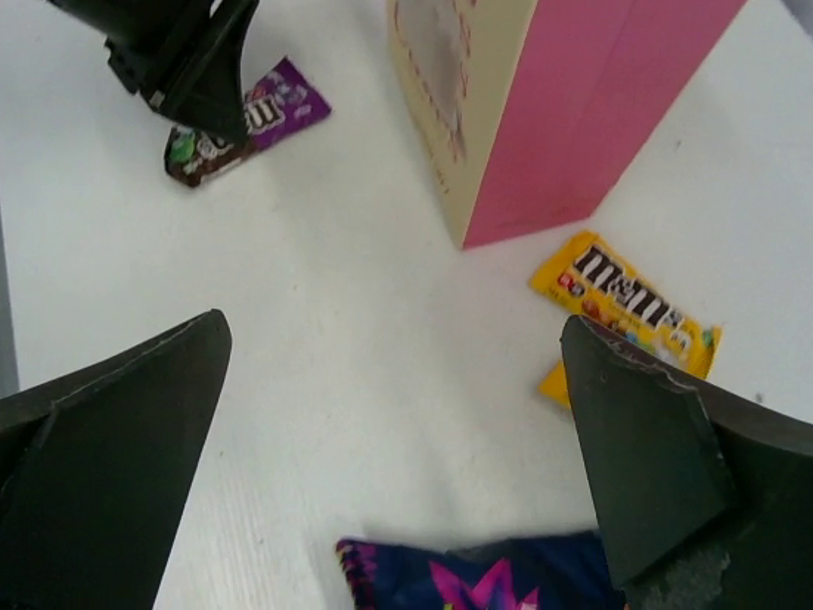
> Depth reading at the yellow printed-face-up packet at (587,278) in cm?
41.4 cm
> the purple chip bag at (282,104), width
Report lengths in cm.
6.6 cm
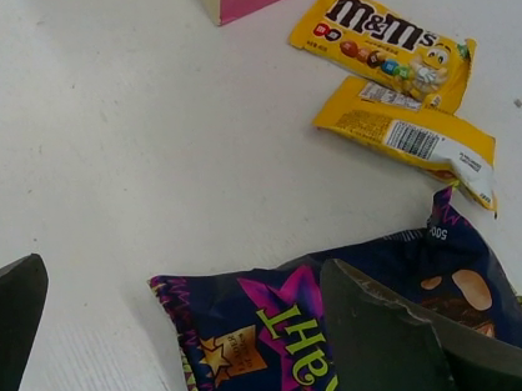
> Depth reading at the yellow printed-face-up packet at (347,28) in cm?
36.6 cm
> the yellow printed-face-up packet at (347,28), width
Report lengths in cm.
5.0 cm
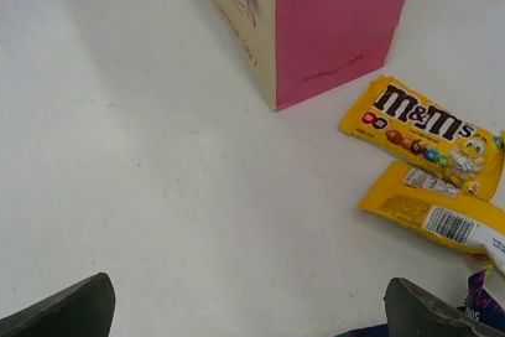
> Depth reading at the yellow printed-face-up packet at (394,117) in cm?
39.4 cm
